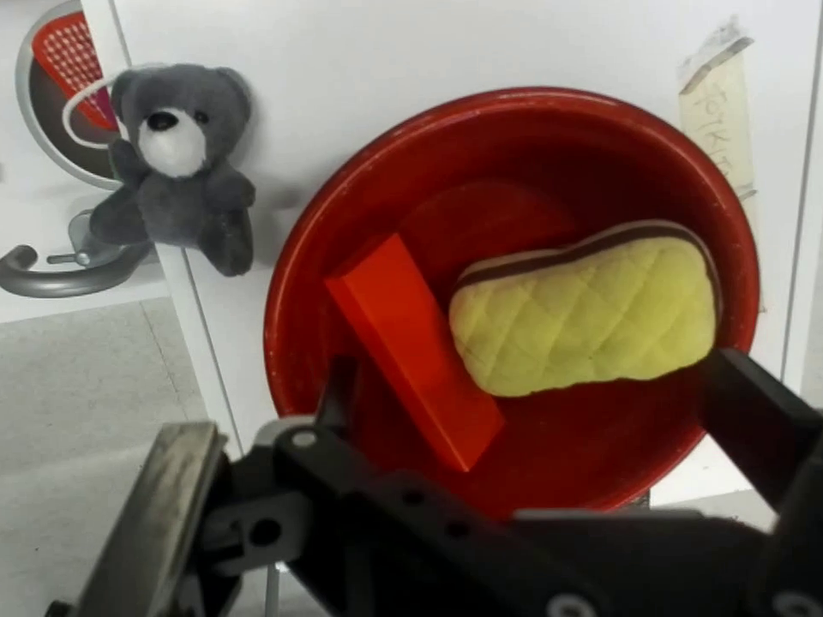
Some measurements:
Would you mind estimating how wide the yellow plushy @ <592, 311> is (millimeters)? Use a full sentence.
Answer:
From the image, the width of the yellow plushy @ <592, 311> is estimated at 45 millimeters.
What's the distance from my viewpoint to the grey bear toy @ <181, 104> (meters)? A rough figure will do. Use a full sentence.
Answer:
The range from the camera to the grey bear toy @ <181, 104> is 0.19 meters.
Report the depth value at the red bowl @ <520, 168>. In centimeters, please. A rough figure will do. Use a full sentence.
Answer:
In camera coordinates, the red bowl @ <520, 168> has a depth of 22 centimeters.
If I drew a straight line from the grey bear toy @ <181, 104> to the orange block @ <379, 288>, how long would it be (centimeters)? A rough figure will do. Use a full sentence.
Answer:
Measured point to point, the grey bear toy @ <181, 104> and the orange block @ <379, 288> are 8 centimeters apart.
